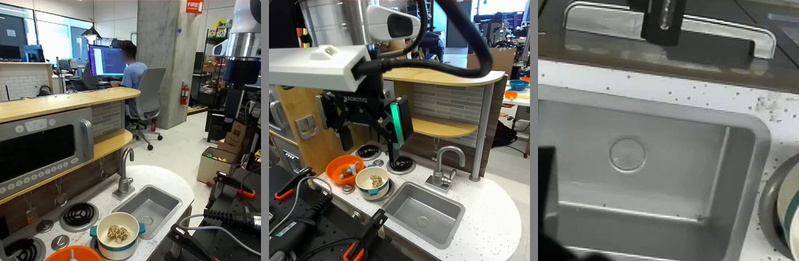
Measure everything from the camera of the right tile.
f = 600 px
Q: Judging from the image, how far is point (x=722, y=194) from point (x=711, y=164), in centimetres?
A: 3.5 cm
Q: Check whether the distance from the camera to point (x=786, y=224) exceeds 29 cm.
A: yes
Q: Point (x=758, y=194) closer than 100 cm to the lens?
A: yes
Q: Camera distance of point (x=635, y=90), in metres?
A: 0.573 m
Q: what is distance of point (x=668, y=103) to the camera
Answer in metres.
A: 0.578 m
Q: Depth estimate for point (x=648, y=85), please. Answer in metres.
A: 0.573 m
